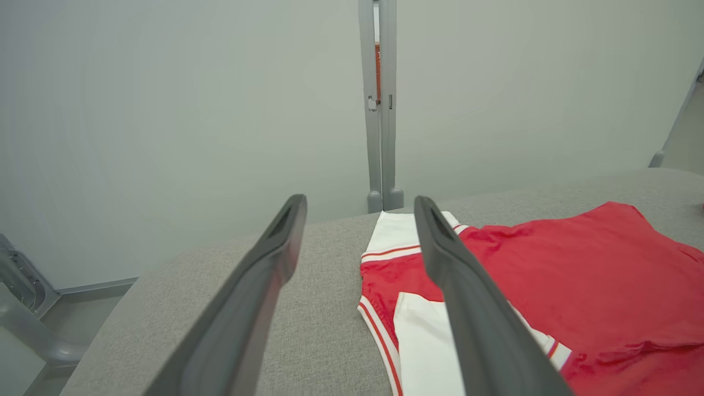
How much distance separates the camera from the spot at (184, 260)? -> 16.2 in
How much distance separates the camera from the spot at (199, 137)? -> 24.8 in
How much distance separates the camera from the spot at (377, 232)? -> 15.8 in
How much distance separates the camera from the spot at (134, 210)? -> 27.2 in
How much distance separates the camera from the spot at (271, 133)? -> 25.6 in
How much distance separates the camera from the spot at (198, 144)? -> 25.1 in
